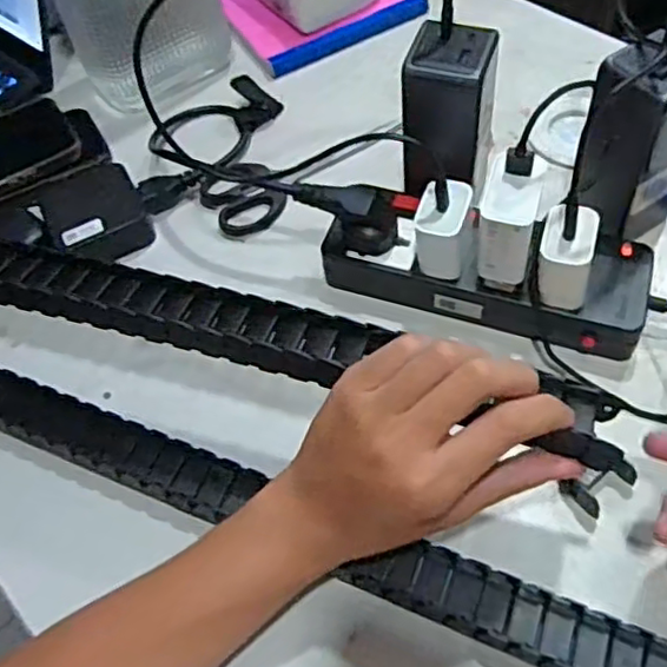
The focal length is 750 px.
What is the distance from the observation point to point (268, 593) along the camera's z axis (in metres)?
0.35

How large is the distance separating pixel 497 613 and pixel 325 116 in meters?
0.40

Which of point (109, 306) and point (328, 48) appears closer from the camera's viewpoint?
point (109, 306)

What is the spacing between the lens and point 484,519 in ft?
1.34

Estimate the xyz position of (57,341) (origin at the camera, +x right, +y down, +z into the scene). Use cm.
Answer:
(-18.2, 0.0, 50.2)

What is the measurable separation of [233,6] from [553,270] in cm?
43.0

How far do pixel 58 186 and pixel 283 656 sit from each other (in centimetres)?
37.6

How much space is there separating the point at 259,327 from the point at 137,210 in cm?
21.6

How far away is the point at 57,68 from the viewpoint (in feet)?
2.15

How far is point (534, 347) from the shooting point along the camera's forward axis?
0.46 metres

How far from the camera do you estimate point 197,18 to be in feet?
1.95

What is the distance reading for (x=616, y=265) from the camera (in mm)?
446

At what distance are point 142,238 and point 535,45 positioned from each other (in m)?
0.37

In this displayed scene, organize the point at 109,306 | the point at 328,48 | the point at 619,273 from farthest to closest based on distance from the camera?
the point at 328,48, the point at 619,273, the point at 109,306

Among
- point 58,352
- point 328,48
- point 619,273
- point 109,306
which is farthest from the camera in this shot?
point 328,48

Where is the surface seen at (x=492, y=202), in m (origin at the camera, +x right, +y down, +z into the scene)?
(0.083, -0.071, 0.382)

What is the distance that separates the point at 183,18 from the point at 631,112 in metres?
0.37

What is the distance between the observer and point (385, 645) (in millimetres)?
385

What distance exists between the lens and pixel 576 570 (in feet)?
1.28

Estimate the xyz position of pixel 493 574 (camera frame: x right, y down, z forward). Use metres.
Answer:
(0.078, 0.113, 0.381)

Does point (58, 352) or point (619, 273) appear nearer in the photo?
point (619, 273)

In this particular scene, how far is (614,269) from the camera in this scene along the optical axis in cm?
44.4
